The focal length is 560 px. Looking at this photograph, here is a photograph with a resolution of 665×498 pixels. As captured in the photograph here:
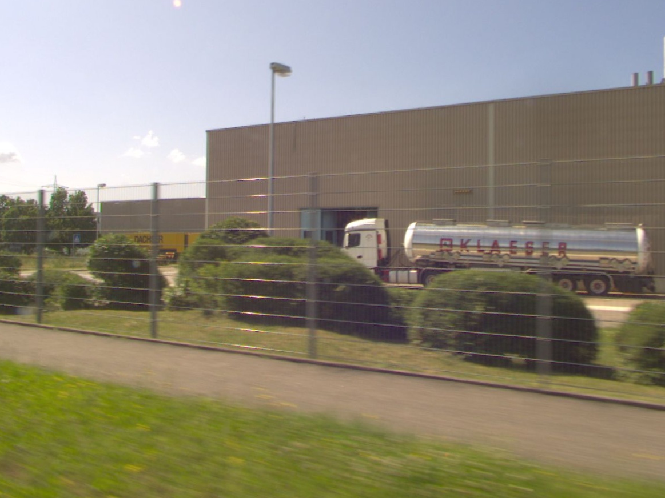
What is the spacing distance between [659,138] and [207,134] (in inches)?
1121

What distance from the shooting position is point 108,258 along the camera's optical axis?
13.4 metres

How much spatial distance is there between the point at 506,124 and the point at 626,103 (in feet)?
19.6

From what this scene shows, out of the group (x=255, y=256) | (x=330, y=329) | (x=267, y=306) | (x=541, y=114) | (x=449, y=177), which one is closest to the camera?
(x=330, y=329)

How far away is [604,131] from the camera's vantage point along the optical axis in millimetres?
29980

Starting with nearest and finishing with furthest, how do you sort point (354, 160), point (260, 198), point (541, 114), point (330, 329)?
point (330, 329) < point (541, 114) < point (354, 160) < point (260, 198)

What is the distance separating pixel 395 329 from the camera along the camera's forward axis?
1054 cm

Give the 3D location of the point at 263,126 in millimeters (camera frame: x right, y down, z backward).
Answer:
(-4845, -8224, -38792)

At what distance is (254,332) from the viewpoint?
9722 millimetres

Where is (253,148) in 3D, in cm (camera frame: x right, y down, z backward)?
(-562, -685, -3917)

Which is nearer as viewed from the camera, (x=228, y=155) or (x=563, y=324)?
(x=563, y=324)

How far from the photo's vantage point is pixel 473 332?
862 cm

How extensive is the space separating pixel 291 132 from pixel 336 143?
11.4ft

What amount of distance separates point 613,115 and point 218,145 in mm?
25383

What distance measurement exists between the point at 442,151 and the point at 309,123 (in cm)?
932

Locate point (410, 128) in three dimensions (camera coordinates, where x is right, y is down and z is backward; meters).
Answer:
(4.73, -7.09, -34.35)

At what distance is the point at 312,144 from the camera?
37187 mm

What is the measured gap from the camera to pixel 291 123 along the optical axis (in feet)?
124

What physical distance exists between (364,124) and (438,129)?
4.83 metres

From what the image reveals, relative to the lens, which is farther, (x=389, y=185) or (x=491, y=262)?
(x=389, y=185)

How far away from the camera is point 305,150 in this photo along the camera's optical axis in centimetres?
3743

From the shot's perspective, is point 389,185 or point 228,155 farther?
point 228,155

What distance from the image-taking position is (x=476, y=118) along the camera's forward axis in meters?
32.7
